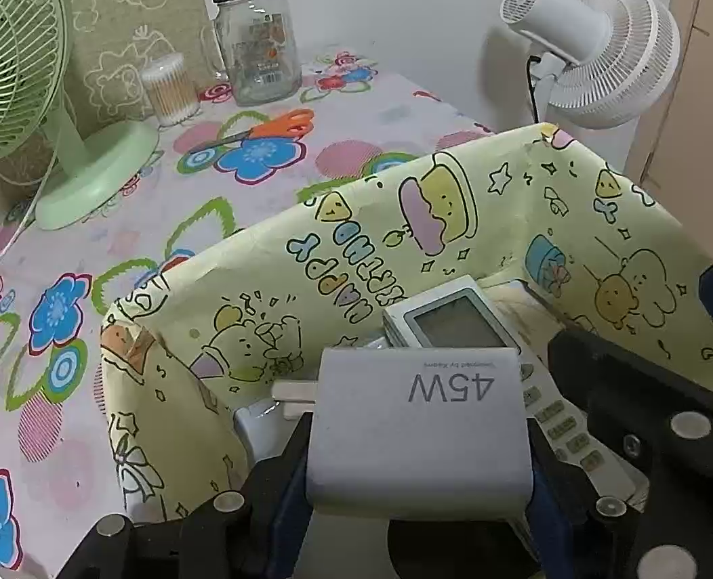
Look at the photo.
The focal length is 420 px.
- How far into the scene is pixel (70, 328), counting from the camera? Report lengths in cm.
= 26.2
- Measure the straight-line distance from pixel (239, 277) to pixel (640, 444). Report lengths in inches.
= 4.9
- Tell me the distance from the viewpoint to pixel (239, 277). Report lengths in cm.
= 13.9
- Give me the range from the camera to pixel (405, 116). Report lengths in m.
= 0.356
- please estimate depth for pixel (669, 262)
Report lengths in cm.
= 11.9
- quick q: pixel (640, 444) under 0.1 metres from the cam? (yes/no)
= Yes.
